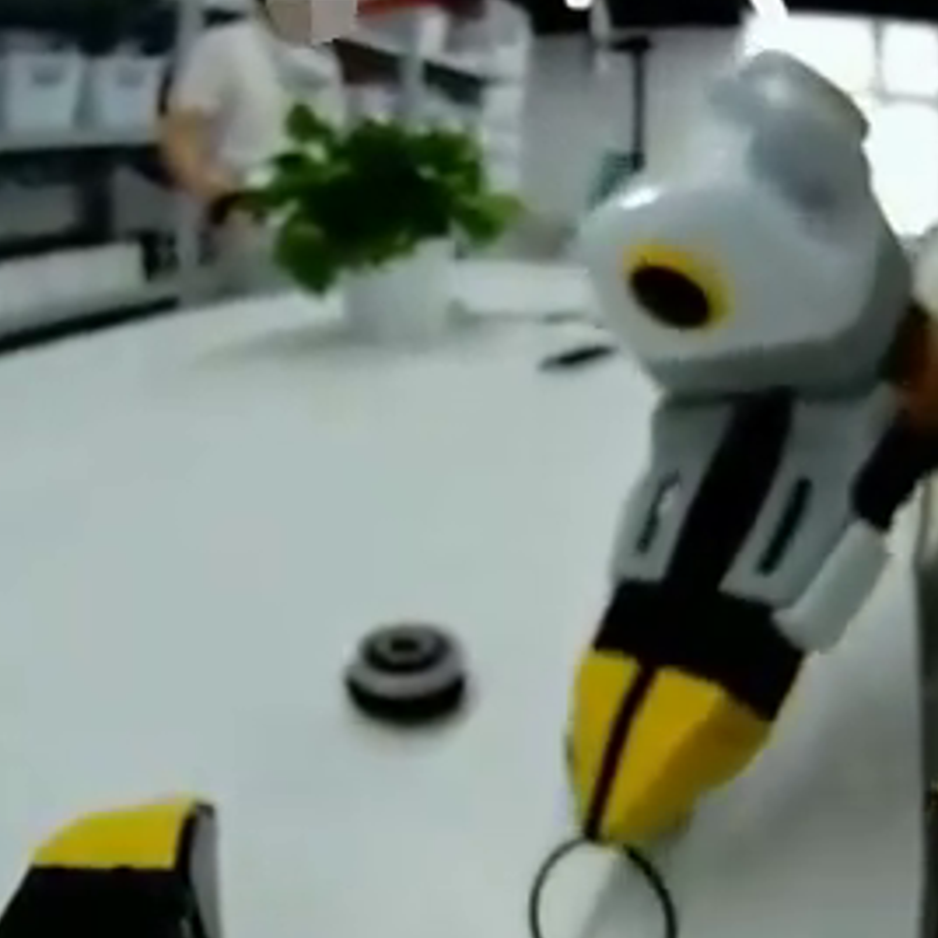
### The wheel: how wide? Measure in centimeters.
4.3 centimeters

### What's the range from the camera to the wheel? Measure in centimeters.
24.5 centimeters

